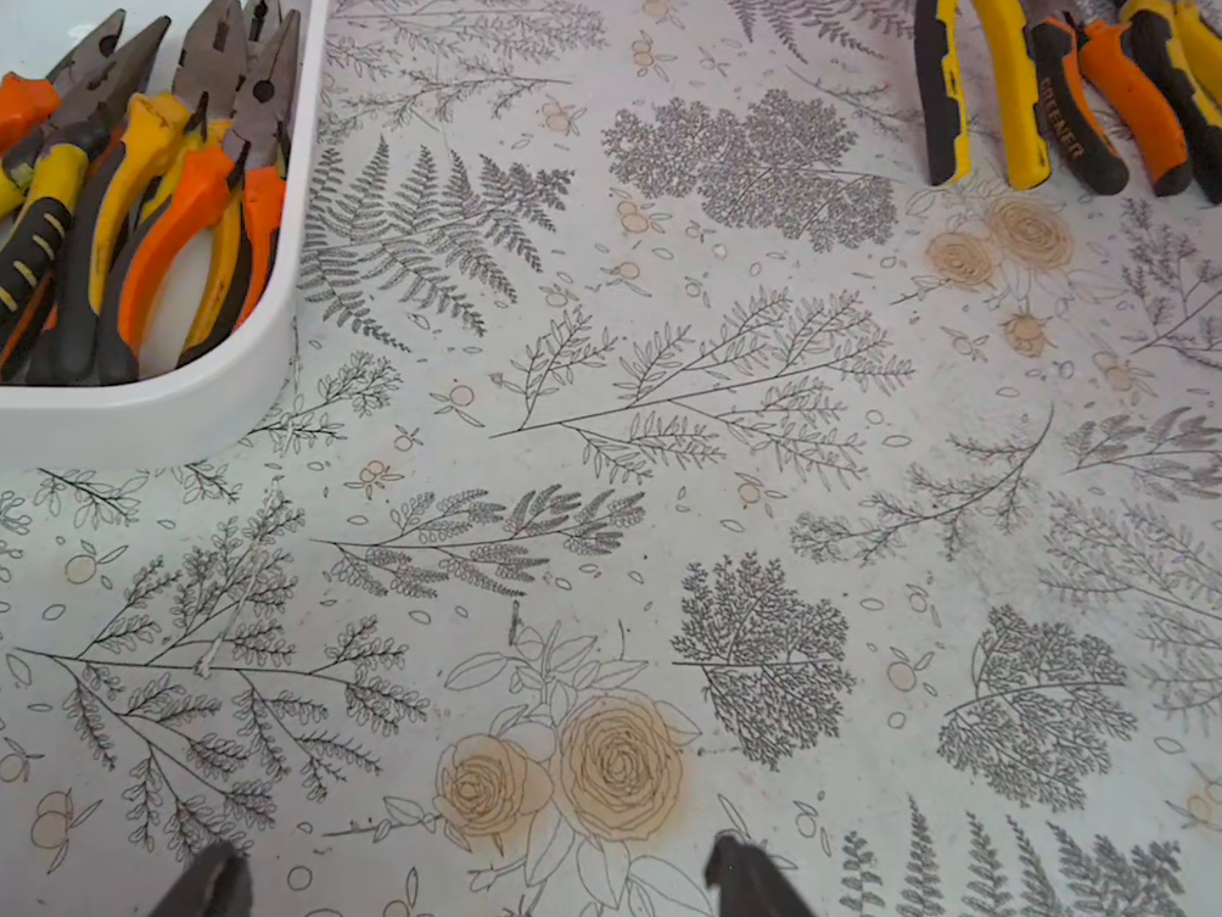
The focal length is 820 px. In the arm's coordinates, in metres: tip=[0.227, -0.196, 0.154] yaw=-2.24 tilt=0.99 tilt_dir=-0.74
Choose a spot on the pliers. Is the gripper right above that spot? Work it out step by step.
Pliers: at (73, 205)
Going straight down, the gripper lands at: (453, 890)
Gap right in the image ≈ -0.128 m
Gap up in the image ≈ 0.182 m
Image right, in the arm's axes = (cos(yaw), sin(yaw)) = (cos(-2.24), sin(-2.24)) = (-0.620, -0.784)
Image up, in the arm's axes = (-sin(yaw), cos(yaw)) = (0.784, -0.620)
Move = gap right * image right + gap up * image up = -0.128 * (-0.620, -0.784) + 0.182 * (0.784, -0.620) = (0.222, -0.012) m
Target = tip + move = (0.227, -0.196) + (0.222, -0.012) = (0.449, -0.208) m
Length of the move = sqrt(0.222^2 + (-0.012)^2) = 0.222 m
Lined up (within 0.02 m)? 0.222 >= 0.02, so no
